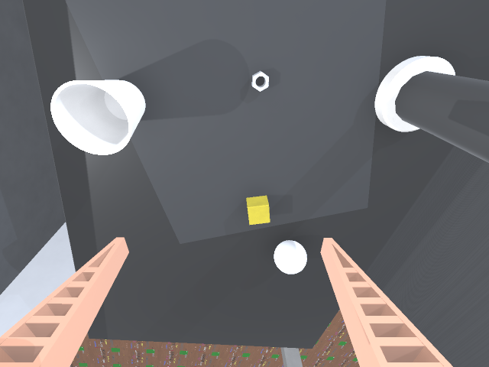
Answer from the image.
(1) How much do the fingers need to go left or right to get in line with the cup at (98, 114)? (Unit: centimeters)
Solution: left: 16.0 cm
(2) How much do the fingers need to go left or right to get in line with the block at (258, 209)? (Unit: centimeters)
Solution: right: 3.2 cm
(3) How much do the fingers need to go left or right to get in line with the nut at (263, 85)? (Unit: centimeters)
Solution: right: 3.5 cm
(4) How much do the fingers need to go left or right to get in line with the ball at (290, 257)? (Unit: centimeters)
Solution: right: 8.7 cm
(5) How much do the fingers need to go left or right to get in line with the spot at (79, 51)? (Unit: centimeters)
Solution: left: 17.4 cm
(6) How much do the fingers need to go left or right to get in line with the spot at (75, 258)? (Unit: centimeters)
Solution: left: 29.2 cm
